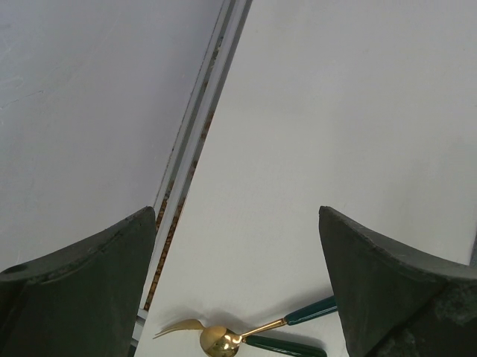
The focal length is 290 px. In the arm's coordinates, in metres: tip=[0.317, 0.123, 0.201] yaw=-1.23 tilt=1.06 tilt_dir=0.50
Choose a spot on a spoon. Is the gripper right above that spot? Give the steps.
Spoon: at (219, 341)
Spot straight below the gripper: (284, 220)
Offset right in the image ≈ -0.075 m
Offset up in the image ≈ -0.133 m
Image right, in the arm's axes = (cos(yaw), sin(yaw)) = (cos(-1.23), sin(-1.23)) = (0.334, -0.942)
Image up, in the arm's axes = (-sin(yaw), cos(yaw)) = (0.942, 0.334)
Move = offset right × image right + offset up × image up = -0.075 × (0.334, -0.942) + (-0.133) × (0.942, 0.334) = (-0.150, 0.026) m
New position = tip + move = (0.317, 0.123) + (-0.150, 0.026) = (0.167, 0.149) m
Length of the move = √((-0.150)² + 0.026²) = 0.152 m
Lined up (within 0.02 m)? 0.152 ≥ 0.02, so no
